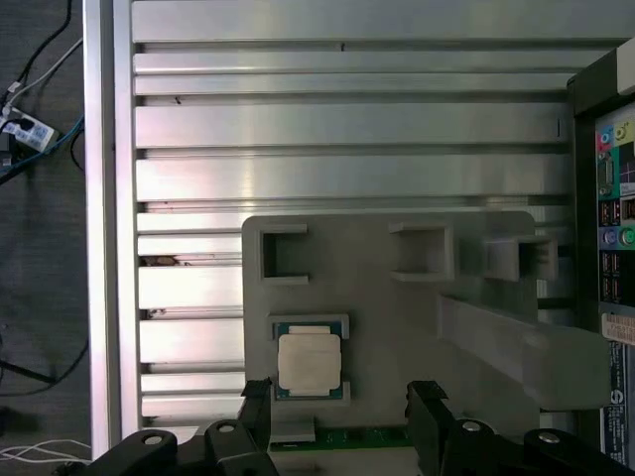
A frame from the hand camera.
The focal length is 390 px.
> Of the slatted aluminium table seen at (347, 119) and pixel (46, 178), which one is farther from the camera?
pixel (46, 178)
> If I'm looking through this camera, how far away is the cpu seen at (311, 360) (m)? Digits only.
0.271
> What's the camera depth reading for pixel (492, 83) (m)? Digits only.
0.297
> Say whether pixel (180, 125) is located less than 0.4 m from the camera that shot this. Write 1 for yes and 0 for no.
1
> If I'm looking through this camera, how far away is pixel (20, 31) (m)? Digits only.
1.096
